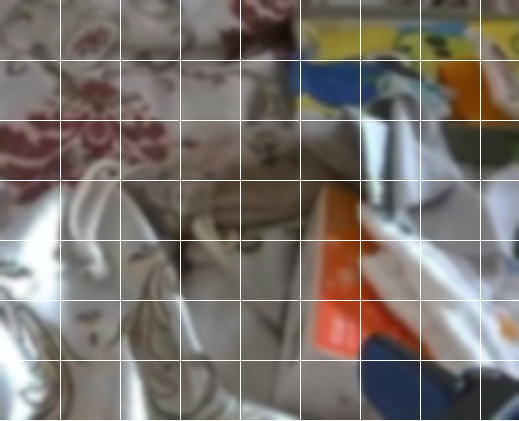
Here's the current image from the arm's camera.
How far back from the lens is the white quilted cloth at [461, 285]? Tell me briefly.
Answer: Around 24.8 centimeters.
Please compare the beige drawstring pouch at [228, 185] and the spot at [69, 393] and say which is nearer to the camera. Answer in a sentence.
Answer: The spot at [69, 393] is closer to the camera.
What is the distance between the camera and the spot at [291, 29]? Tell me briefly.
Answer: Approximately 58.8 centimeters.
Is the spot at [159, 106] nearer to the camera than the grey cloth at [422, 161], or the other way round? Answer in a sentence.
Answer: The grey cloth at [422, 161] is closest.
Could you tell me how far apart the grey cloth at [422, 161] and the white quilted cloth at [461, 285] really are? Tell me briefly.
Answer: 7.3 centimeters
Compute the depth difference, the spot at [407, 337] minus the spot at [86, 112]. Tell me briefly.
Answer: Approximately -15.3 centimeters.
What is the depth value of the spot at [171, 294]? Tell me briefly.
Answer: Close to 26.1 centimeters.
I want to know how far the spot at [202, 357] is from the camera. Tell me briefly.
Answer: Depth: 24.0 centimeters.
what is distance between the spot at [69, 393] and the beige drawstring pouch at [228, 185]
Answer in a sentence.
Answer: It comes to 14.4 centimeters.
